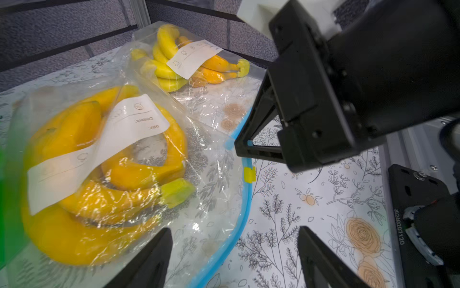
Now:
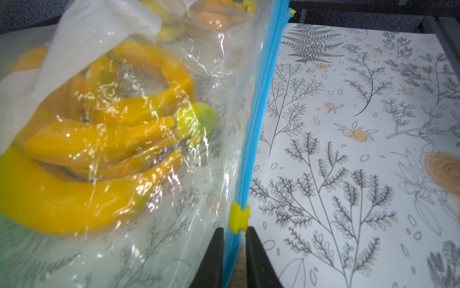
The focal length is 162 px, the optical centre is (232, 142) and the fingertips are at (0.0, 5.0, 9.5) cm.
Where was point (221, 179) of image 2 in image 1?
[214, 230]
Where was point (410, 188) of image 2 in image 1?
[334, 244]
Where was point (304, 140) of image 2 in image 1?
[273, 201]
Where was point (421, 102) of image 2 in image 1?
[353, 176]
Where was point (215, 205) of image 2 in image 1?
[209, 251]
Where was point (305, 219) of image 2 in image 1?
[268, 264]
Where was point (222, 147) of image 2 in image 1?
[215, 202]
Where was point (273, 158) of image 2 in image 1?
[251, 215]
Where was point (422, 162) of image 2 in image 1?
[345, 225]
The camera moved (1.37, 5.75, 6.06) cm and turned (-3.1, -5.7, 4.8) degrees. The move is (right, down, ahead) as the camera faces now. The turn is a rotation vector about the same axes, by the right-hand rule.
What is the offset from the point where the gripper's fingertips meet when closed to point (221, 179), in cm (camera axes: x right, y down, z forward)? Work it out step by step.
Same point in image 1: (214, 230)
Lens distortion: small, but non-square pixels can throw off triangulation
Depth by eye ≈ 13.5 cm
Right of the camera ≈ -0.9 cm
Down from the camera ≈ 2.9 cm
From the fingertips = (right, down, depth) - fingertips = (-0.9, 2.9, 13.5) - (0.0, 5.0, 9.5) = (-0.9, -2.1, 4.0) cm
Would the fingertips close on that exact spot? no
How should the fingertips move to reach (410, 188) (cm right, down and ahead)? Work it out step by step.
Same point in image 1: (334, 244)
Lens distortion: small
With the camera's turn undone = (334, 244) rotated by (3.1, 5.7, -4.8) degrees = (363, 229)
Shift in x = 363 - 410 = -47 px
Pixels from centre = 363 - 232 = 131 px
Depth = (focal length * move right - pixels from centre * move ahead) / shift = (162 * 1.37 - 131 * 6.06) / (-47) = (221.94 - 793.86) / (-47) = -571.92 / (-47) = 12.2 cm
Right of the camera ≈ 13.4 cm
Down from the camera ≈ 3.2 cm
From the fingertips = (right, down, depth) - fingertips = (13.4, 3.2, 12.2) - (0.0, 5.0, 9.5) = (13.4, -1.8, 2.7) cm
Would the fingertips close on that exact spot? no
